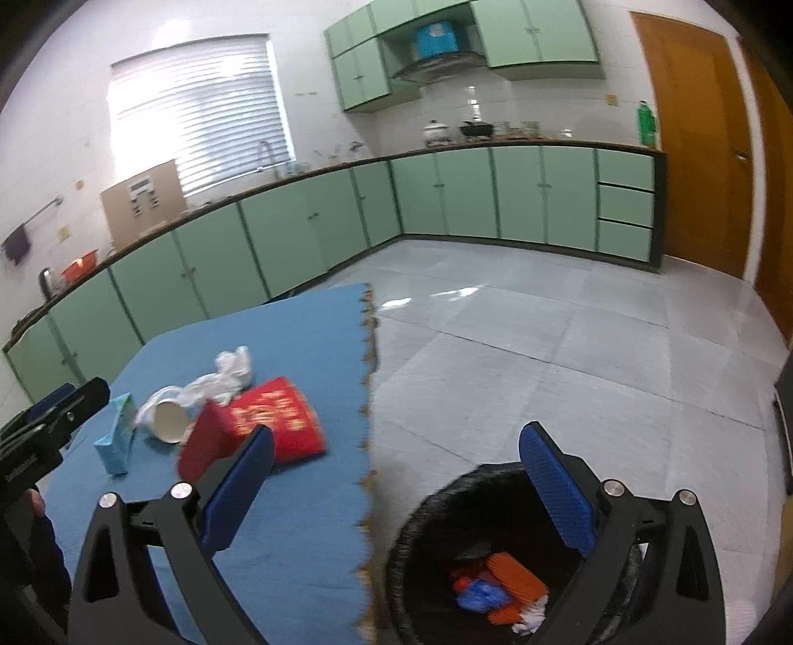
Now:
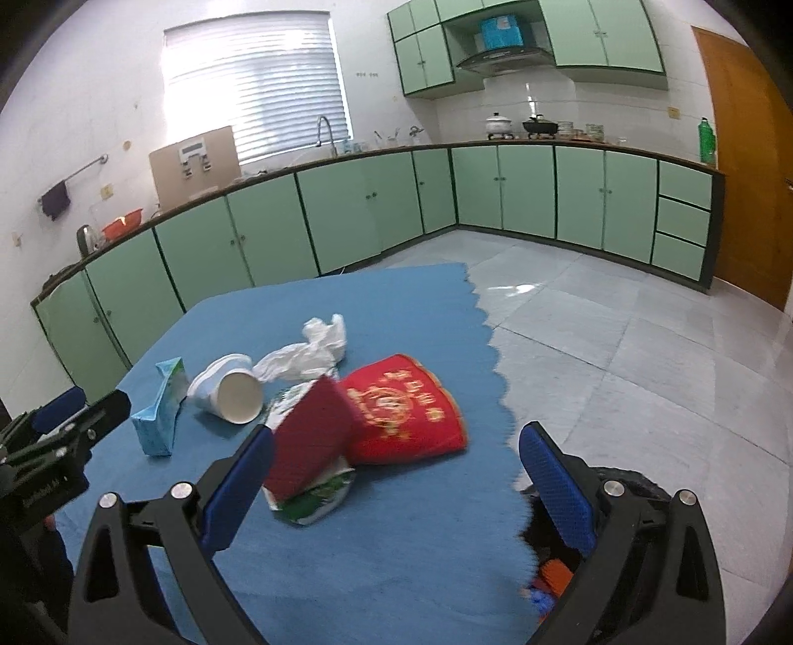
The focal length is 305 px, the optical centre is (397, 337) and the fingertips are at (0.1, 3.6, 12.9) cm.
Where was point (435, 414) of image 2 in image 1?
[296, 424]
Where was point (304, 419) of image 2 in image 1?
[199, 435]
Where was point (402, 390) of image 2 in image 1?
[274, 406]
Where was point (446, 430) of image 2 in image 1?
[304, 437]
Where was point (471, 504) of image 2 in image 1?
[325, 498]
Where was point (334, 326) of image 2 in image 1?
[239, 356]
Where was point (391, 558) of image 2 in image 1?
[265, 539]
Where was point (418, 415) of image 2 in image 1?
[282, 426]
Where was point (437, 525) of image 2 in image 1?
[298, 513]
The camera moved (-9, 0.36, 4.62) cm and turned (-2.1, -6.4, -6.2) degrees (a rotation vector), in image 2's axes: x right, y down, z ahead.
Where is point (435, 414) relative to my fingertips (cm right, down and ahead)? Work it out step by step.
Same point in image 1: (296, 424)
Lens distortion: too large to triangulate
Estimated depth ~ 20.3 cm
Right of the camera ~ 2.6 cm
Down from the camera ~ 5.3 cm
From the fingertips = (right, down, depth) - fingertips = (2.6, 5.3, 20.3) - (0.1, 3.6, 12.9) = (2.5, 1.7, 7.4) cm
Between the fingers? no
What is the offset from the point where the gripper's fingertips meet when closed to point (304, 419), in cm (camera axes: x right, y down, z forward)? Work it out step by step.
Same point in image 1: (199, 435)
Lens distortion: too large to triangulate
Estimated depth ~ 17.9 cm
Right of the camera ~ -5.8 cm
Down from the camera ~ 5.1 cm
From the fingertips = (right, down, depth) - fingertips = (-5.8, 5.1, 17.9) - (0.1, 3.6, 12.9) = (-5.9, 1.5, 5.0) cm
Between the fingers? no
